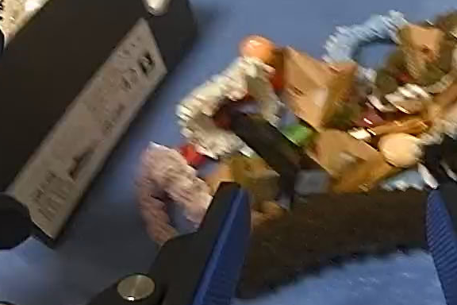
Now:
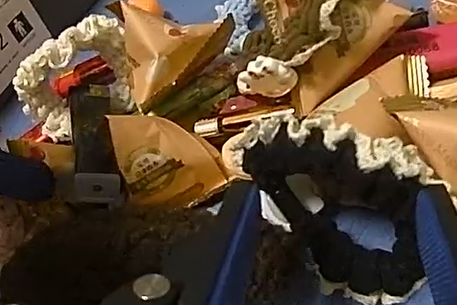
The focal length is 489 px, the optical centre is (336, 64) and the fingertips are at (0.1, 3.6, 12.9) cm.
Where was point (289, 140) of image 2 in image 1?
out of view
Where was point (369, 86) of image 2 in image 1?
out of view
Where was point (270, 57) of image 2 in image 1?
[418, 86]
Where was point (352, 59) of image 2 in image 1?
out of view
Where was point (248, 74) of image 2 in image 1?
[401, 97]
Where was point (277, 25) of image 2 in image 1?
[417, 65]
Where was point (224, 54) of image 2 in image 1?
[355, 84]
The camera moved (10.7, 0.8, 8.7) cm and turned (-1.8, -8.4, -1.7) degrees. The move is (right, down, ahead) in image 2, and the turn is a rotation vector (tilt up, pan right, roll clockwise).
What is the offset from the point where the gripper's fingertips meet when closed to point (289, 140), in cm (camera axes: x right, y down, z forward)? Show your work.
Same point in image 1: out of view, so can't triangulate
Depth ~ 12.6 cm
Right of the camera = (x - centre x) * depth / focal length = (289 - 336) * 12.6 / 489 = -1.2 cm
Down from the camera = (y - centre y) * depth / focal length = (140 - 64) * 12.6 / 489 = 2.0 cm
Offset = (right, down, depth) - fingertips = (-1.2, 2.0, 12.6) - (0.1, 3.6, 12.9) = (-1.3, -1.6, -0.3) cm
Between the fingers? maybe
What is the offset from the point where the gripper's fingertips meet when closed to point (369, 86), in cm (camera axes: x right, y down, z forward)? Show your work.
Same point in image 1: out of view, so can't triangulate
Depth ~ 16.4 cm
Right of the camera = (x - centre x) * depth / focal length = (369 - 336) * 16.4 / 489 = 1.1 cm
Down from the camera = (y - centre y) * depth / focal length = (86 - 64) * 16.4 / 489 = 0.7 cm
Offset = (right, down, depth) - fingertips = (1.1, 0.7, 16.4) - (0.1, 3.6, 12.9) = (1.0, -2.9, 3.5) cm
Between the fingers? no
